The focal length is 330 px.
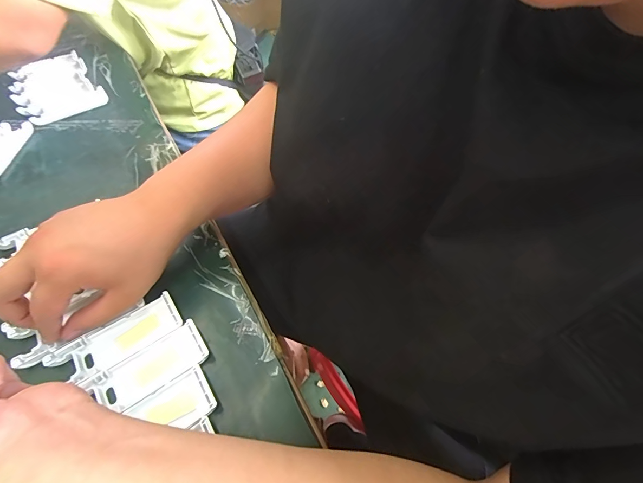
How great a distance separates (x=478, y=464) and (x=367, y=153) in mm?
355

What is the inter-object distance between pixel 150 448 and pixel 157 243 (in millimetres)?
160

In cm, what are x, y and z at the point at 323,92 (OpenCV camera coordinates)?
(0.1, -11.3, 25.2)

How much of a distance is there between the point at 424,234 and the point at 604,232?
88 mm

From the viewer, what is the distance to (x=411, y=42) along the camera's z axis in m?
0.190

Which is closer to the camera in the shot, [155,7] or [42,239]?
[42,239]

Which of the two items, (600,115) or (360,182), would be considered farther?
(360,182)

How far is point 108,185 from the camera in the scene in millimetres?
409

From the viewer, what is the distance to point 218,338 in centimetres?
29.8

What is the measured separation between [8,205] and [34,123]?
0.158m

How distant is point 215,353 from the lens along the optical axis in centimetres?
29.0

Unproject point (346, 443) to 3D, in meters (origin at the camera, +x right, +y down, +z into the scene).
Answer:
(0.057, 0.464, 0.768)

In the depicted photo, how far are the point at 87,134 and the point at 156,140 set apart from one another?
0.337 feet

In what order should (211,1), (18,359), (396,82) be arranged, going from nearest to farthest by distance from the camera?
(396,82), (18,359), (211,1)

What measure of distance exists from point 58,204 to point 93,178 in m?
0.049

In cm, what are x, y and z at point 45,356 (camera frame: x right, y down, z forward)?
(-22.9, 9.5, 27.8)

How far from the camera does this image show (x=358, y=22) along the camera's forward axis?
0.211 m

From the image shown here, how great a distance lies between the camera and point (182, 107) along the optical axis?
29.11 inches

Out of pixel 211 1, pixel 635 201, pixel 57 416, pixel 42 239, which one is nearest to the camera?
pixel 635 201

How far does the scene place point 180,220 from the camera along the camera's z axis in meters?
0.289

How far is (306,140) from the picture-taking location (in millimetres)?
279

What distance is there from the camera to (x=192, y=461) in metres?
0.164

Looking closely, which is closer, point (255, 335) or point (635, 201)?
point (635, 201)
